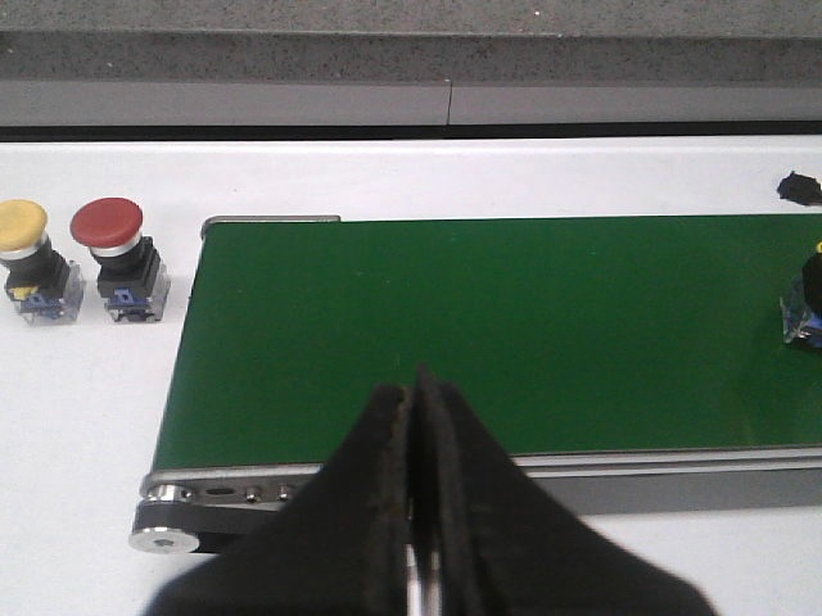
In this image, the depth of the red button located at (109, 221) is roughly 0.353 metres.
The red button located at (109, 221) has a width of 0.036 metres.
